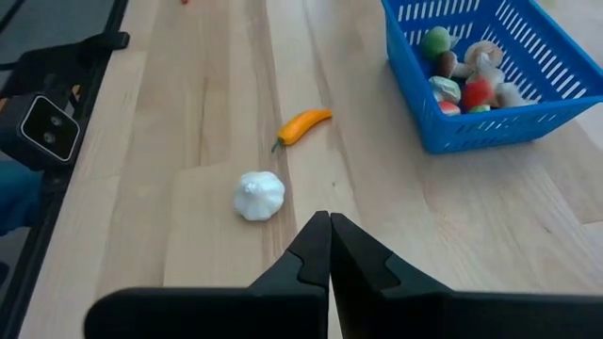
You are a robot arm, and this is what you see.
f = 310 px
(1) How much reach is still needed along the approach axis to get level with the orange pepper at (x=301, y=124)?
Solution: approx. 0.154 m
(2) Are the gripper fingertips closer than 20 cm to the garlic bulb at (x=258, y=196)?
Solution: yes
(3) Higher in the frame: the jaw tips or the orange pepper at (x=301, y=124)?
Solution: the orange pepper at (x=301, y=124)
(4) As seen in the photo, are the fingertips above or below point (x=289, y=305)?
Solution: above
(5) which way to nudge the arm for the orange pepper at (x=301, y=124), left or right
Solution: left
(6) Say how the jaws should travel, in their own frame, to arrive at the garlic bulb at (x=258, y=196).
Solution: 0.040 m left; 0.032 m down; 0.090 m forward
